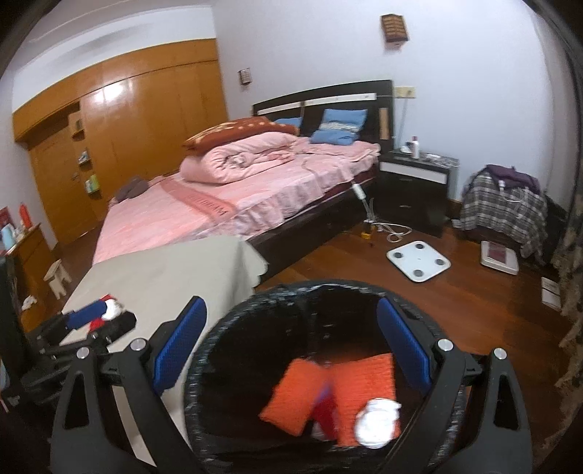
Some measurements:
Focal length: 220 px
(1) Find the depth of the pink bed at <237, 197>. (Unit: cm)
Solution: 101.1 cm
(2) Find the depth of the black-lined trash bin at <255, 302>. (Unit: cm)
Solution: 31.2 cm
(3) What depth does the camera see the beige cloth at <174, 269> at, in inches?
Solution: 18.4 in
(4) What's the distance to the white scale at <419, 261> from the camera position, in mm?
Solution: 1056 mm
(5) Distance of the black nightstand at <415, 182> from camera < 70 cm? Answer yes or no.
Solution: No
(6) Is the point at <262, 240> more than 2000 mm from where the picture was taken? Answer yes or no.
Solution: No
